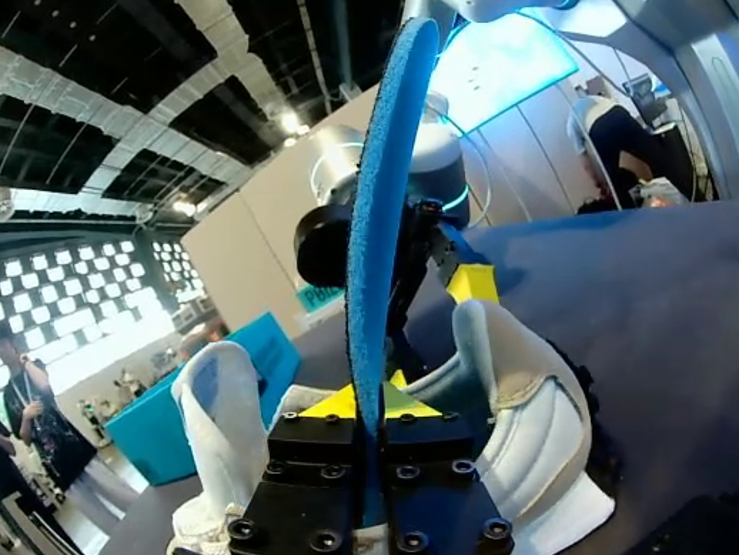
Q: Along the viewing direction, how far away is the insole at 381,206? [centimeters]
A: 6.9 cm
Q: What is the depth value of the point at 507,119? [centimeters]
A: 202.2 cm
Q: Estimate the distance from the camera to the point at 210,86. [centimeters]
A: 439.9 cm
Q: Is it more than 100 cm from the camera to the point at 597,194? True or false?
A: true
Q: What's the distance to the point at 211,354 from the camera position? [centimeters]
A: 12.4 cm
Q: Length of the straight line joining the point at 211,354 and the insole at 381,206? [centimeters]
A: 10.8 cm
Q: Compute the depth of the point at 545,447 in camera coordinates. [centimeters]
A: 7.3 cm
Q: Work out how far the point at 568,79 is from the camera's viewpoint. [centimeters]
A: 198.3 cm
